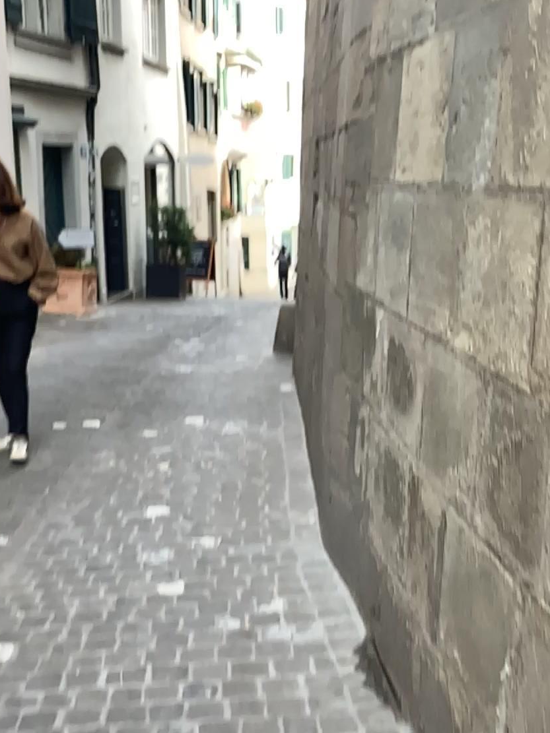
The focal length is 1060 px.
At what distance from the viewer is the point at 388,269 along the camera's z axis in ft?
10.3

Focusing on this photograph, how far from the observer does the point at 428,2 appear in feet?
8.75

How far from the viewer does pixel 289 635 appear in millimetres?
3245

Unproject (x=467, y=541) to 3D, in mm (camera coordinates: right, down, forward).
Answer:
(412, 376, 2263)

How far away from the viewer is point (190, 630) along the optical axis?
3.31 meters

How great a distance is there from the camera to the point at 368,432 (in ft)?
11.2

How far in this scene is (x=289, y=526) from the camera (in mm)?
4361

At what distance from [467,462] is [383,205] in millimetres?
1166

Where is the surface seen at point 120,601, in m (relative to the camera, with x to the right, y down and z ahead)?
(-0.53, 0.80, 3.57)

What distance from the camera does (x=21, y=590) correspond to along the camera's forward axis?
3692mm

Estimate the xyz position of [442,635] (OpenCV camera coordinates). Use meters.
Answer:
(0.39, 0.63, 2.44)

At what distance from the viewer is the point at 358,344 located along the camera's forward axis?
3715mm

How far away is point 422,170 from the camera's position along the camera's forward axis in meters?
2.69
